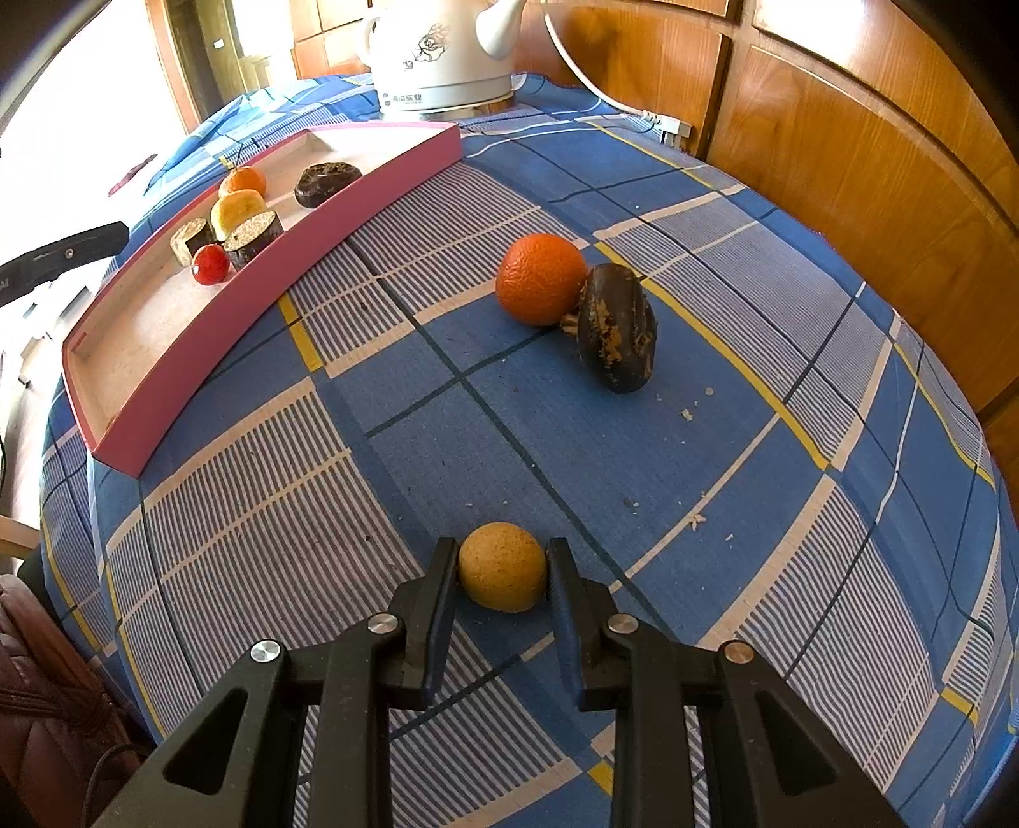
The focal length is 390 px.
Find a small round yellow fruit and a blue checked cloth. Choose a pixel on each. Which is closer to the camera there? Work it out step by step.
Small round yellow fruit: pixel (504, 567), depth ≈ 10.4 cm
Blue checked cloth: pixel (446, 395), depth ≈ 14.8 cm
Compare the depths: 10.4 < 14.8
Answer: small round yellow fruit
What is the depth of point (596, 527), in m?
0.127
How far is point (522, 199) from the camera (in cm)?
20.6
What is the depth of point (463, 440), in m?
0.141
